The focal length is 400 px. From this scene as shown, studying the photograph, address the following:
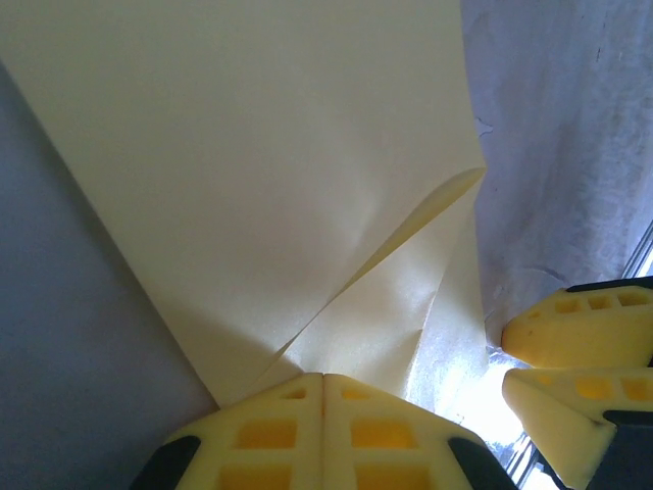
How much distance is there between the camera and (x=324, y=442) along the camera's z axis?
0.063 metres

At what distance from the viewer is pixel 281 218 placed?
7.6 centimetres

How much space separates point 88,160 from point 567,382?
157mm

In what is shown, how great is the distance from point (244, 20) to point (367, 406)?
69 mm

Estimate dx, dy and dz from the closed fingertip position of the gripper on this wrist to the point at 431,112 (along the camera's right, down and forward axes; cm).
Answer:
(2.8, -6.9, 0.8)

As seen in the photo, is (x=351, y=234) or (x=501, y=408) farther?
(x=501, y=408)

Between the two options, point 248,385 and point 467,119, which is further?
point 467,119

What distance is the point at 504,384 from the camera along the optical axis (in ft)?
0.511

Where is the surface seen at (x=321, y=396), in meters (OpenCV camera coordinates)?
(0.000, 0.029, 0.079)

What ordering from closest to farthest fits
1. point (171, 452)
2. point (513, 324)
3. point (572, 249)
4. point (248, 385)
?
1. point (171, 452)
2. point (248, 385)
3. point (513, 324)
4. point (572, 249)

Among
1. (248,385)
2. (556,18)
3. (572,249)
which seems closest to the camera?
(248,385)

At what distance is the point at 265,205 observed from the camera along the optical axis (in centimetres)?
7.3

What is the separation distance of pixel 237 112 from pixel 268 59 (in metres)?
0.011

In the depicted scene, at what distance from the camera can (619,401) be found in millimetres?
126

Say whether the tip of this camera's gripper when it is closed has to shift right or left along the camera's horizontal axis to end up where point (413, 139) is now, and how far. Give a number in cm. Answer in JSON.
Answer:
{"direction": "right", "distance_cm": 2.3}

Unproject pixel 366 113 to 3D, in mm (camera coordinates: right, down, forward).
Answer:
(10, -29, 86)

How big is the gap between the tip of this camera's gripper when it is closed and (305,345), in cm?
1.4

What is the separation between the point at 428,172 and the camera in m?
0.108

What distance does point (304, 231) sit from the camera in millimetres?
81

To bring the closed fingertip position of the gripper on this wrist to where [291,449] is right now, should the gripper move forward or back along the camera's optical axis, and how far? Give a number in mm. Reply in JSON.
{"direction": "back", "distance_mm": 33}

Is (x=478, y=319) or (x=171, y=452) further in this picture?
(x=478, y=319)

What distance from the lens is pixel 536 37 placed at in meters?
0.134

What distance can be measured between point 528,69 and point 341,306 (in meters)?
0.107

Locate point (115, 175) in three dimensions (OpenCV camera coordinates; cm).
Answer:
(-2.8, -1.0, 5.5)

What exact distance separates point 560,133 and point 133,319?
0.603 feet

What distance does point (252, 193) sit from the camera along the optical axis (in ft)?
0.232

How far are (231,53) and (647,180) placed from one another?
427 mm
